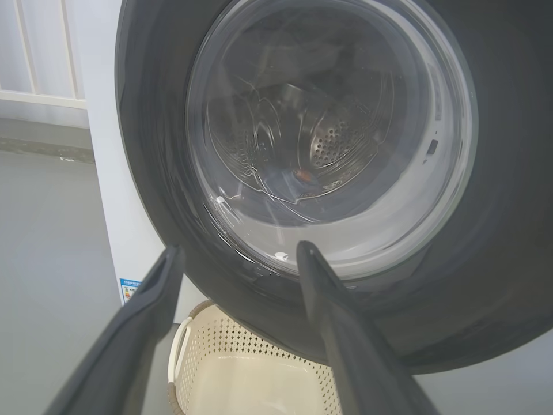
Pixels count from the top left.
farther object (point (29, 129) | point (193, 214)): Point (29, 129).
camera depth of point (245, 395): 0.508 m.
point (56, 104) depth value: 1.006 m.
true distance point (56, 104) to point (245, 395): 1.213 m.
point (14, 88) range from camera: 0.972 m.
depth of point (226, 27): 0.319 m.
